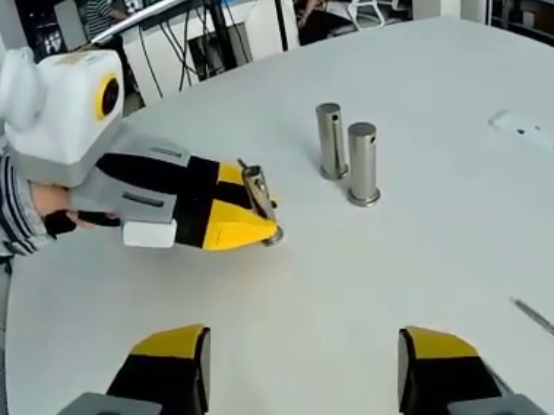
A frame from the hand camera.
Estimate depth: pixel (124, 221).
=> Approx. 15.9cm.
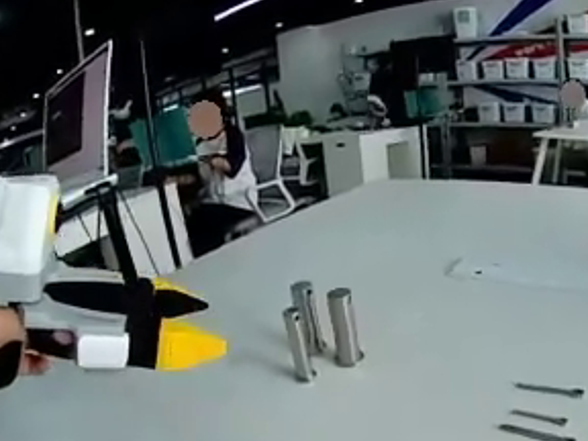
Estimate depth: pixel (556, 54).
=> Approx. 419.0cm.
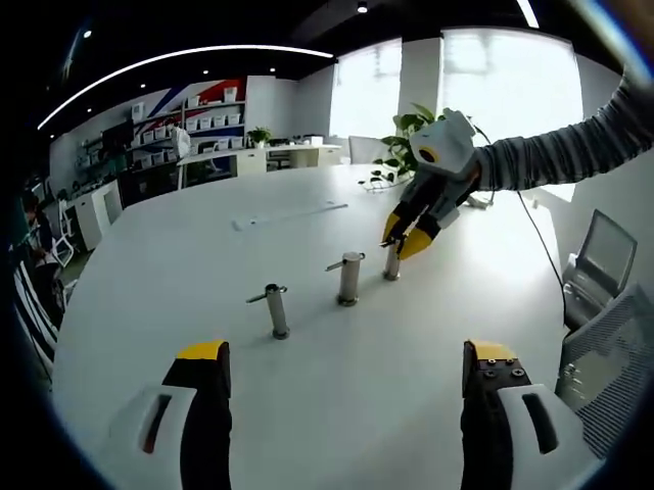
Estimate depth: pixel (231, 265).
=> Approx. 30.6cm.
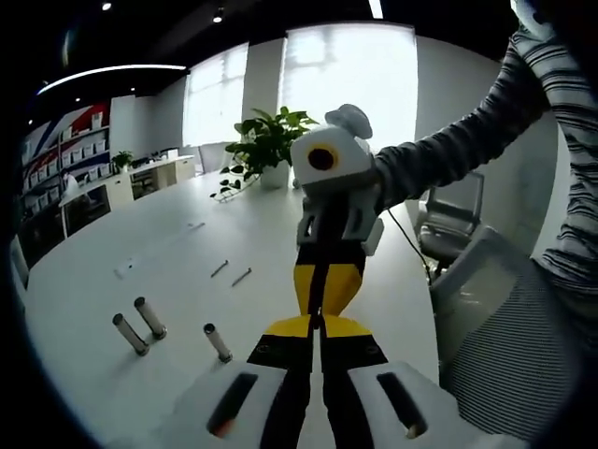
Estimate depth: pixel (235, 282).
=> Approx. 31.6cm.
